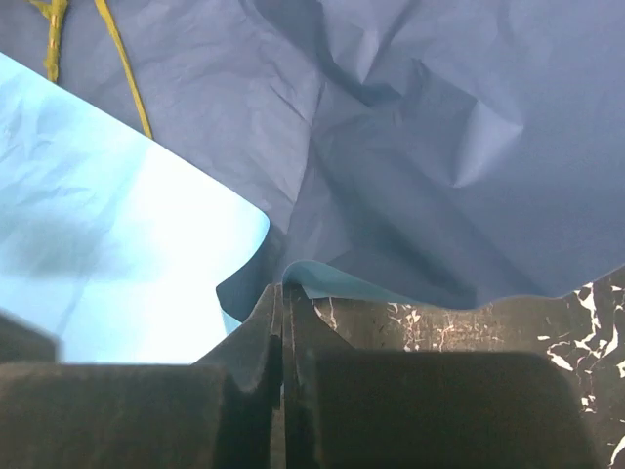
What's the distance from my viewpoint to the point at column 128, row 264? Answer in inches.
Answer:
10in
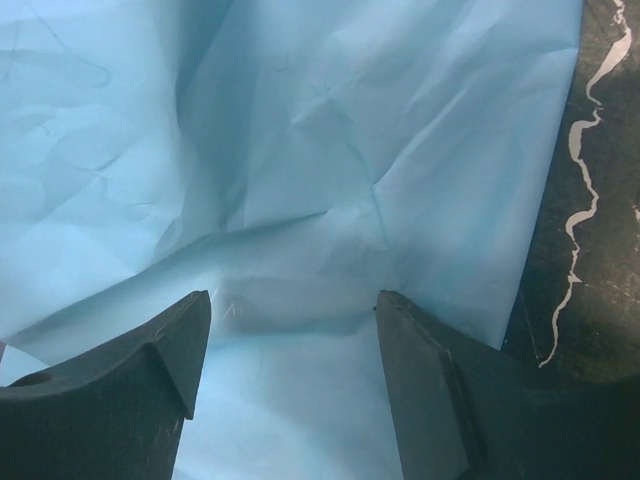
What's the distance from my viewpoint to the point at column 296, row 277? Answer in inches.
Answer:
6in
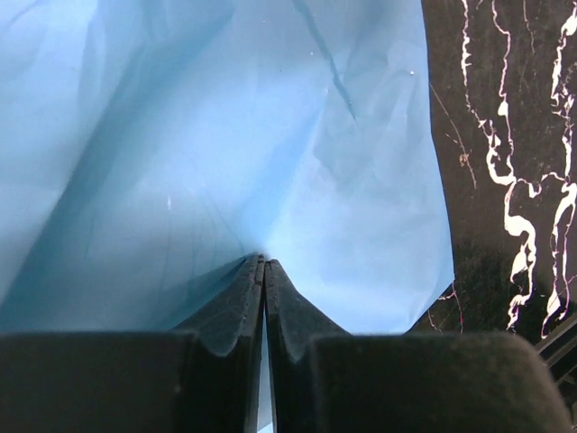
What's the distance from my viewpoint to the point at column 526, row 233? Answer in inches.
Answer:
9in
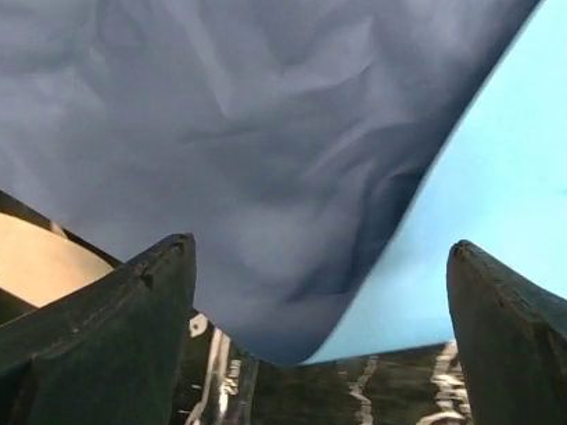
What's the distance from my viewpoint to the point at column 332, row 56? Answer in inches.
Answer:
8in
